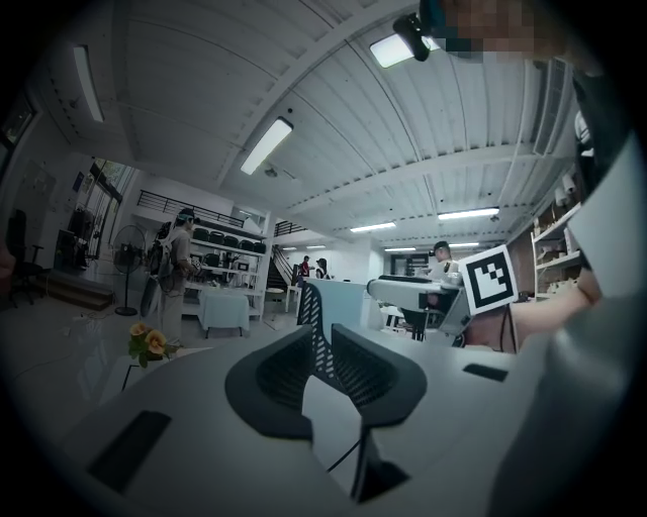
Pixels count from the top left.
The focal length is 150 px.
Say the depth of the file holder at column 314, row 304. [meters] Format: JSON {"value_m": 0.50}
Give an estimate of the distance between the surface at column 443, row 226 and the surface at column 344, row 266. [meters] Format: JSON {"value_m": 3.36}
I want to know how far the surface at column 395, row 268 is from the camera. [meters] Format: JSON {"value_m": 5.32}
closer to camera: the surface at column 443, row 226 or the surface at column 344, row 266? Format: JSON {"value": "surface at column 443, row 226"}
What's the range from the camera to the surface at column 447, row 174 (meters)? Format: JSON {"value_m": 1.90}
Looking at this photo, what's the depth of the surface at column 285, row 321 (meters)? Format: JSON {"value_m": 3.21}
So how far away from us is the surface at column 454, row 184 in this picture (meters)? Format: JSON {"value_m": 2.05}
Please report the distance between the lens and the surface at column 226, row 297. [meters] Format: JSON {"value_m": 1.92}
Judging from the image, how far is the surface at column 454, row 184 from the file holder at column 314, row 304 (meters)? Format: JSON {"value_m": 3.17}
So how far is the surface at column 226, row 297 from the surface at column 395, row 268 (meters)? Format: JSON {"value_m": 5.35}
